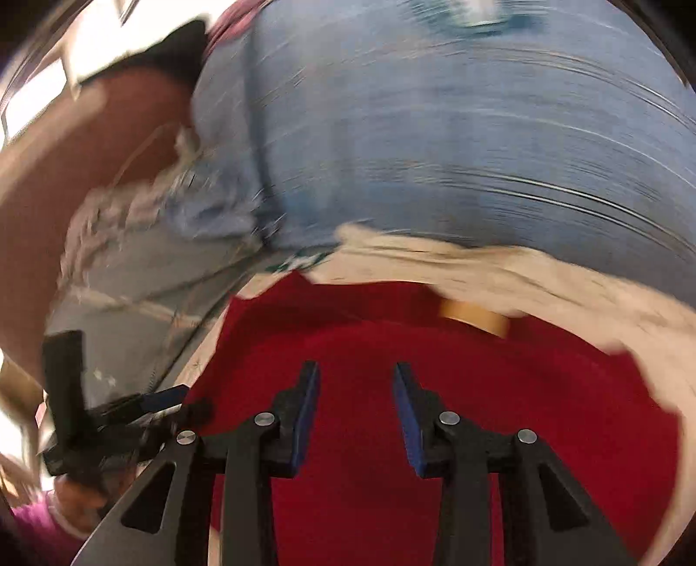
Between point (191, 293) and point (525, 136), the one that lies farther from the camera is point (191, 293).
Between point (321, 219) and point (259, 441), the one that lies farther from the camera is point (321, 219).
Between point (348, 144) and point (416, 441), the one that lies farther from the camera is point (348, 144).
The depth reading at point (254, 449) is 6 centimeters.
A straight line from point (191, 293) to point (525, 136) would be 46 centimeters long.
